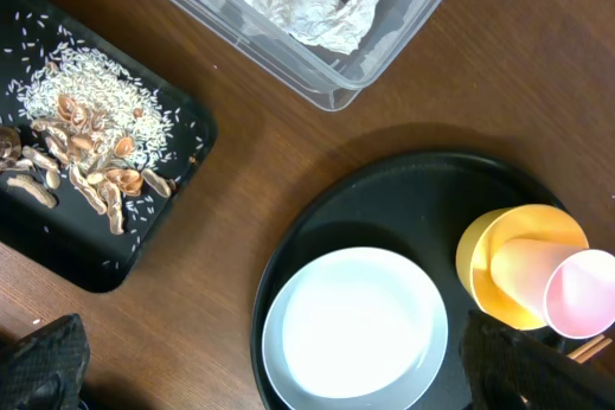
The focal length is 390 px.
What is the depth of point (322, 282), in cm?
38.1
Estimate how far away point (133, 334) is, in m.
0.371
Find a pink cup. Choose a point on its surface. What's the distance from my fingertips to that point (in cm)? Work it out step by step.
Where the fingertips would meet: pixel (273, 334), depth ≈ 9.5 cm
Pink cup: pixel (564, 280), depth ≈ 31.6 cm
Forward = object depth − fingertip depth = 31.6 − 9.5 = 22.1 cm
Right of the fingertips ≈ 23.9 cm
Down from the fingertips ≈ 3.5 cm
Distance = √(forward² + right² + down²) = √(22.1² + 23.9² + 3.5²) = 32.7 cm
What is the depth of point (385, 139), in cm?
37.9
